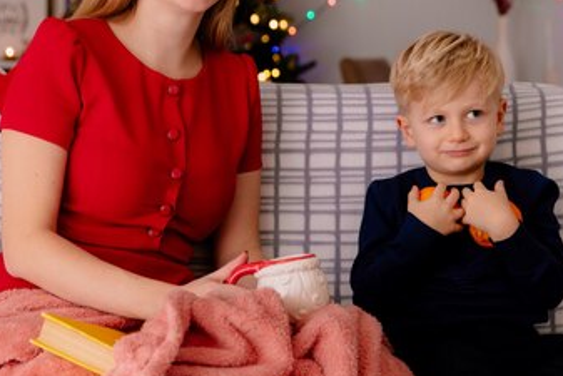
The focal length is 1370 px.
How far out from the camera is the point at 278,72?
4.58m

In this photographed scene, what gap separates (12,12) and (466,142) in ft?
10.6

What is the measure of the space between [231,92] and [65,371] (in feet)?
2.07

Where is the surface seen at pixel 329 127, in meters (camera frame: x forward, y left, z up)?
(2.29, -0.08, 0.10)

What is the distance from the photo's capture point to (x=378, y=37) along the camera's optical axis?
527cm

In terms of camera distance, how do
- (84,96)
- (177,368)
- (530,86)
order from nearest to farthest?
(177,368) → (84,96) → (530,86)

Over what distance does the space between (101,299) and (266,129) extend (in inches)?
21.0

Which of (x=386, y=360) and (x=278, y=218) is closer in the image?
(x=386, y=360)

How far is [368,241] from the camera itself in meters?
2.09

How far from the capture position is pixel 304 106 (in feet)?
7.57

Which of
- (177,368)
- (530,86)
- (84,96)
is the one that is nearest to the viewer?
(177,368)

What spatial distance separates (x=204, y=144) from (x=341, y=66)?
8.82 ft

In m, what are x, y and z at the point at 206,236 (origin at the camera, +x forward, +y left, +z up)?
(2.16, 0.12, -0.08)

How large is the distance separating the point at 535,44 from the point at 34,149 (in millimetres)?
3629

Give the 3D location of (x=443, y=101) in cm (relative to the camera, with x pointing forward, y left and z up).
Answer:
(203, -24, 13)

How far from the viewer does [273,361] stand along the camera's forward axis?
166 cm

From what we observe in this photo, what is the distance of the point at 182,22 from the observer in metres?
2.07

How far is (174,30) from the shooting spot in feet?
6.83

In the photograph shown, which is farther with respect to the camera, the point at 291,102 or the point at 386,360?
the point at 291,102

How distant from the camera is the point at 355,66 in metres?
4.63

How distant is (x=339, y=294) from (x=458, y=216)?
0.28m

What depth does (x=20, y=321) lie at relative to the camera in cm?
182
